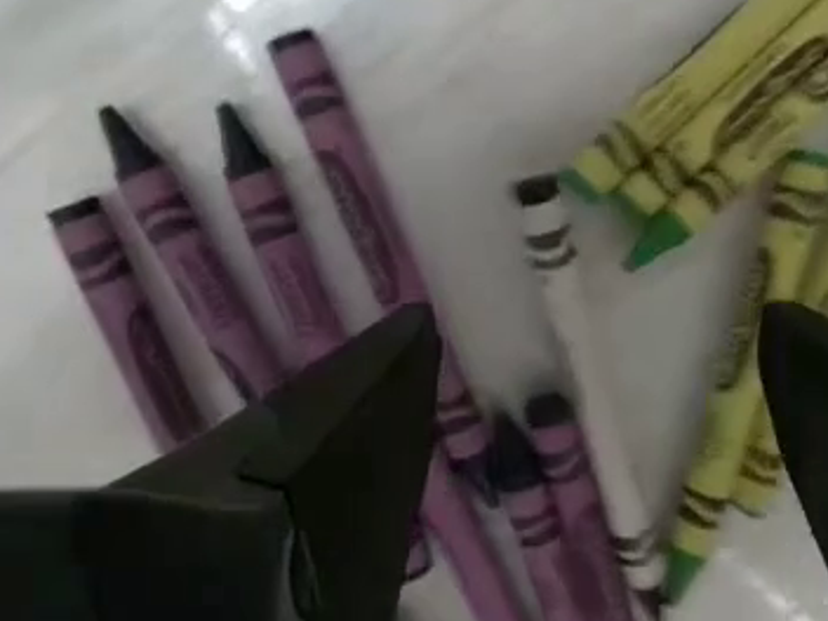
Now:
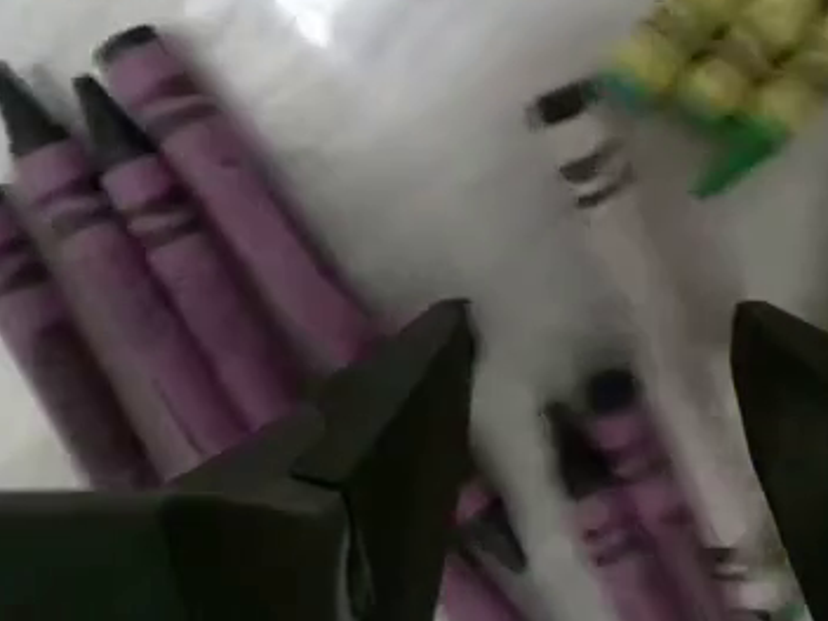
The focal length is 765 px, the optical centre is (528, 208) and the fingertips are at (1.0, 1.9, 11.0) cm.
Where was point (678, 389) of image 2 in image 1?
[600, 412]
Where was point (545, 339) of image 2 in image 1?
[500, 366]
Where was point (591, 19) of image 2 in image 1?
[558, 135]
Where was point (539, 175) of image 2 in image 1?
[513, 242]
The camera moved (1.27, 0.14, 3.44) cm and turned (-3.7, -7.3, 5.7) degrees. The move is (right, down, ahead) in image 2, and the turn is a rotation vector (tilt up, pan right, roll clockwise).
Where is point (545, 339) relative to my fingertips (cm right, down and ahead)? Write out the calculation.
In image 1: (500, 366)
Lens distortion: small
Without the rotation = (500, 366) rotated by (3.7, 7.3, -5.7) degrees = (611, 313)
Disparity in x = 611 - 545 = 66 px
Pixels from centre = 611 - 528 = 83 px
Depth = (focal length · move right - pixels from centre · move ahead) / disparity = (765 · 1.27 - 83 · 3.44) / 66 = (971.55 - 285.52) / 66 = 686.03 / 66 = 10.4 cm
Right of the camera = (x - centre x) · depth / focal length = (545 - 528) · 10.4 / 765 = 0.2 cm
Down from the camera = (y - centre y) · depth / focal length = (339 - 208) · 10.4 / 765 = 1.8 cm
Offset = (right, down, depth) - fingertips = (0.2, 1.8, 10.4) - (1.0, 1.9, 11.0) = (-0.8, -0.1, -0.6) cm
Is that point where the fingertips would close? yes
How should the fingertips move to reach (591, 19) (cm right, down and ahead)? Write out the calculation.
In image 1: (558, 135)
Lens distortion: small
Without the rotation = (558, 135) rotated by (3.7, 7.3, -5.7) degrees = (647, 76)
Disparity in y = 76 - 19 = 57 px
Pixels from centre = 76 - 208 = -132 px
Depth = (focal length · move down - pixels from centre · move ahead) / disparity = (765 · 0.14 - (-132) · 3.44) / 57 = (107.1 - (-454.08)) / 57 = 561.18 / 57 = 9.8 cm
Right of the camera = (x - centre x) · depth / focal length = (591 - 528) · 9.8 / 765 = 0.8 cm
Down from the camera = (y - centre y) · depth / focal length = (19 - 208) · 9.8 / 765 = -2.4 cm
Offset = (right, down, depth) - fingertips = (0.8, -2.4, 9.8) - (1.0, 1.9, 11.0) = (-0.2, -4.3, -1.2) cm
Is that point where the fingertips would close? no
